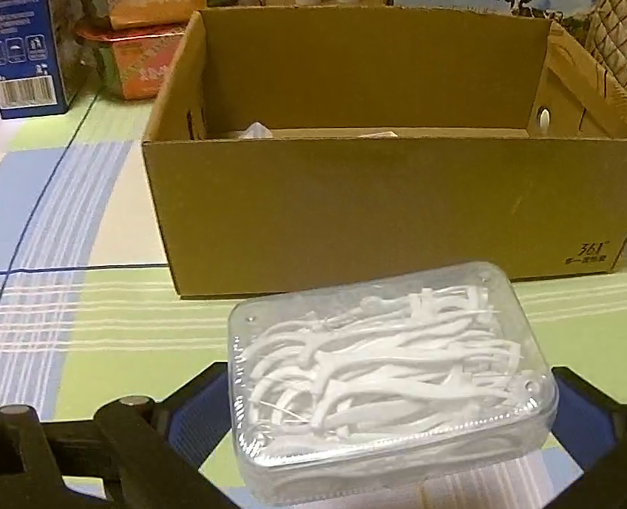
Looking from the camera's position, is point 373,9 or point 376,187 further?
point 373,9

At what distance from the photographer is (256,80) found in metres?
0.49

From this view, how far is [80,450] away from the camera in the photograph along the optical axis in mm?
91

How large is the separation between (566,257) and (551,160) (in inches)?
3.94

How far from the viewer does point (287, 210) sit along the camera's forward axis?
329 millimetres

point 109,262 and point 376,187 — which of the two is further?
point 109,262

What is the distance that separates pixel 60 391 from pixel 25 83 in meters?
0.38

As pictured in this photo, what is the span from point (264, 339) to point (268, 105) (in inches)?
15.68

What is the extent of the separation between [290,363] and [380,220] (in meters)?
0.21

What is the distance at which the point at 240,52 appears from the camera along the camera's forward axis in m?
0.47

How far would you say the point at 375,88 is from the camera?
0.50 m

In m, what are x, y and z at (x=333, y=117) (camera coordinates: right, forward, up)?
(0.017, 0.525, 0.133)

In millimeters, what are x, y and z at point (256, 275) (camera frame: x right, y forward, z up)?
(-39, 370, -14)

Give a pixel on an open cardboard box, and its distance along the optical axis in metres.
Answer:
(397, 207), 0.331 metres

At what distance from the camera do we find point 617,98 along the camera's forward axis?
1.189 ft

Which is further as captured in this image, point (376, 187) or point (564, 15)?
point (564, 15)

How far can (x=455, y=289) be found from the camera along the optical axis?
0.15 metres

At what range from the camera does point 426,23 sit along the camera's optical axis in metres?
0.46
